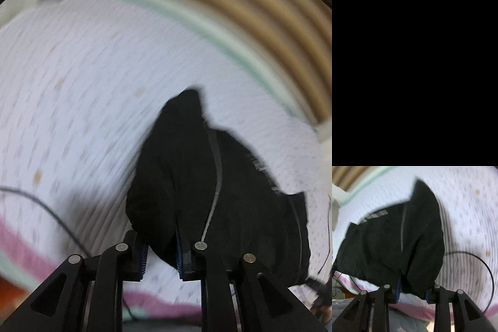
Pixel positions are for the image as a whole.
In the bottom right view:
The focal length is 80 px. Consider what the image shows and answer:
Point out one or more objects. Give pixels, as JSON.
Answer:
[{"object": "thin black cable", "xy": [488, 268]}]

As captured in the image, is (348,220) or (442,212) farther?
(348,220)

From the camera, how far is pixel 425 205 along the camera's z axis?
5.67 inches

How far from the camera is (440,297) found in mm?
62

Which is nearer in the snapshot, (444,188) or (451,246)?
(451,246)

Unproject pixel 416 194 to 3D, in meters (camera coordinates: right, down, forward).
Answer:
(0.005, -0.130, 0.155)

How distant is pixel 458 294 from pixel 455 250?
0.155 metres

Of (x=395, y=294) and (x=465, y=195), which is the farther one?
(x=465, y=195)

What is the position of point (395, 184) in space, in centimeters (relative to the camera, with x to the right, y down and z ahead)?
(-13.1, -45.9, 40.8)

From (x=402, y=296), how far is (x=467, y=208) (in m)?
0.368

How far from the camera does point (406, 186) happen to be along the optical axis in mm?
350

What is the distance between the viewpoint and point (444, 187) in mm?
257

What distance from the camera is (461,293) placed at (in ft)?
0.211

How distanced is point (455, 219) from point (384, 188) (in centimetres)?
56.8

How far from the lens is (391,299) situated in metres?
0.066

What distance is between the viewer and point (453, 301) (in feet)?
0.212

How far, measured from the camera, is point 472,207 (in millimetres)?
196

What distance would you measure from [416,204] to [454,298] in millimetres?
165
